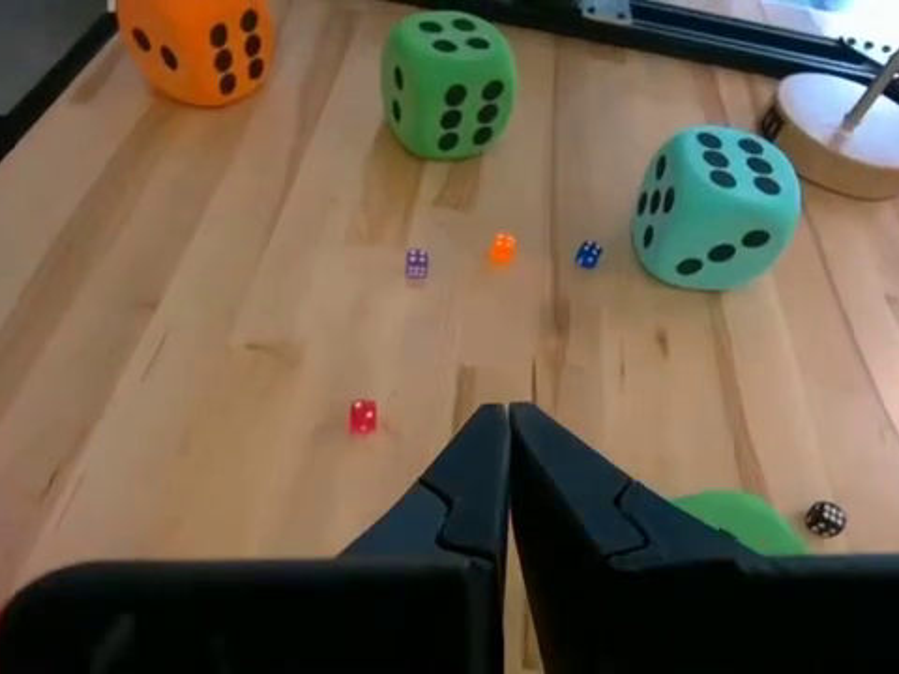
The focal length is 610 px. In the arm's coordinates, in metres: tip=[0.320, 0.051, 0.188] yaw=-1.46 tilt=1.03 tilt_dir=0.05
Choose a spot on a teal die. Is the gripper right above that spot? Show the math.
Teal die: at (718, 203)
Spot straight below the gripper: (443, 658)
Error right in the image: about 0.155 m
Error up in the image: about 0.234 m
Image right, in the arm's axes = (cos(yaw), sin(yaw)) = (cos(-1.46), sin(-1.46)) = (0.111, -0.994)
Image up, in the arm's axes = (-sin(yaw), cos(yaw)) = (0.994, 0.111)
Move = error right * image right + error up * image up = 0.155 * (0.111, -0.994) + 0.234 * (0.994, 0.111) = (0.250, -0.128) m
Target = tip + move = (0.320, 0.051) + (0.250, -0.128) = (0.570, -0.077) m
Length of the move = sqrt(0.250^2 + (-0.128)^2) = 0.281 m
Lined up (within 0.02 m)? 0.281 >= 0.02, so no
